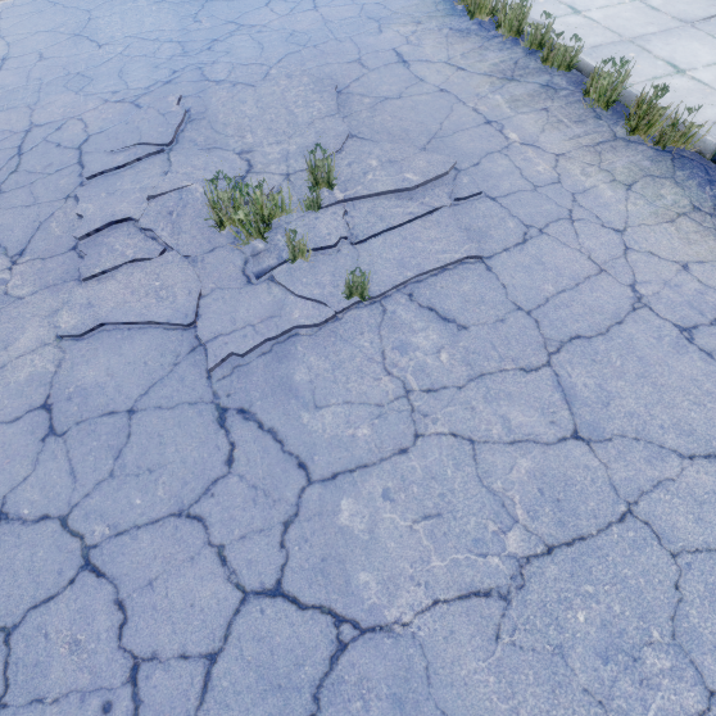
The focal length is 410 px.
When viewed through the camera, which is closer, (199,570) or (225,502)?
(199,570)

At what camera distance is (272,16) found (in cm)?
628

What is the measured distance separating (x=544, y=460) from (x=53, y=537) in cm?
295

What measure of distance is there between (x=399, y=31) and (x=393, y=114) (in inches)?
88.5

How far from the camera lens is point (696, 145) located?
4.09m

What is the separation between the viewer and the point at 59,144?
4551 mm

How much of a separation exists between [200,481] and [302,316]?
4.38ft

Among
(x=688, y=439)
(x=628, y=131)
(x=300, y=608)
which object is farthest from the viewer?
(x=628, y=131)

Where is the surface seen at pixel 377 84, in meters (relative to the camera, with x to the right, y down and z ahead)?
(0.24, -3.41, 5.04)

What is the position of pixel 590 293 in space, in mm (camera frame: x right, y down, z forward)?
(1794, -505, 3218)

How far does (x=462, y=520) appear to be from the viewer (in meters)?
2.38

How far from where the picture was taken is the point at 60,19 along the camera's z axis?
651cm

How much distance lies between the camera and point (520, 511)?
7.86ft

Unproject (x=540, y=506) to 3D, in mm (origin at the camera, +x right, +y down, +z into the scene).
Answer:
(1045, 848, 2410)

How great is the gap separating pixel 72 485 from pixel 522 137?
5.03 meters

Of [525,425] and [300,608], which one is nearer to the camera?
[300,608]

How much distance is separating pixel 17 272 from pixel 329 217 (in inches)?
110

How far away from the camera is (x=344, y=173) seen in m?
4.09

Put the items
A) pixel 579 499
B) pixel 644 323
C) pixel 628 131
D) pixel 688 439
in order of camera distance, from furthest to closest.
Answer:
pixel 628 131 > pixel 644 323 > pixel 688 439 > pixel 579 499

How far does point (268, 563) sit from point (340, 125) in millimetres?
4333

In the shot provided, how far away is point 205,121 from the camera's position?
4.68 metres

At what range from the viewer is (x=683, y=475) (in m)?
2.49

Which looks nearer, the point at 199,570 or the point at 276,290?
the point at 199,570
